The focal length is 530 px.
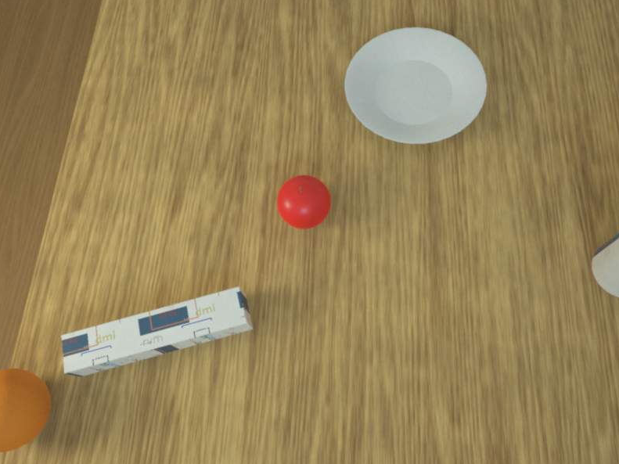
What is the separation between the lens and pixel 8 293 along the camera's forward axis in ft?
4.416

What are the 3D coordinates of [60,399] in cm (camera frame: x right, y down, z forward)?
(-27.1, 18.3, 57.3)

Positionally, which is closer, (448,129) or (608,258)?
(608,258)

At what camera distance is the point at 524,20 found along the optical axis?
2.304ft

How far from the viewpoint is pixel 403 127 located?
65.0 cm

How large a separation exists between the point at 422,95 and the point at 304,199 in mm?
225

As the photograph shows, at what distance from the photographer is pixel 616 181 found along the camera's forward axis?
0.609m

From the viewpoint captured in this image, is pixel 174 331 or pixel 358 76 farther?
pixel 358 76

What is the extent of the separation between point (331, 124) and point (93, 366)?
1.299 ft

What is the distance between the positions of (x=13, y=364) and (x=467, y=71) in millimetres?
642

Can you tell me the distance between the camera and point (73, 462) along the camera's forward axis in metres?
0.548

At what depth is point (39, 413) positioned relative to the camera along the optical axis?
525mm

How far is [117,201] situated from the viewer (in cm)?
65.5

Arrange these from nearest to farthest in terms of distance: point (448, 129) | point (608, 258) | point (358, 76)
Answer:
point (608, 258)
point (448, 129)
point (358, 76)

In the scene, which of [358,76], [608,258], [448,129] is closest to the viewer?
[608,258]

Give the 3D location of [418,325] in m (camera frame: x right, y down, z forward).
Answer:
(0.118, 0.102, 0.569)

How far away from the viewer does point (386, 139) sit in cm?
65.5

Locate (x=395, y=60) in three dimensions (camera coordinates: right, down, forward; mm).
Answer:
(113, -225, 690)

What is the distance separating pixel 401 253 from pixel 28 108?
1.394 m

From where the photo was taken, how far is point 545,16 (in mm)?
702

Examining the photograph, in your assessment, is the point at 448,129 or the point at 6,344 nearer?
the point at 448,129

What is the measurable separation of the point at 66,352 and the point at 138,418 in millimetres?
103

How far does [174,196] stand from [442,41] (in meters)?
0.396
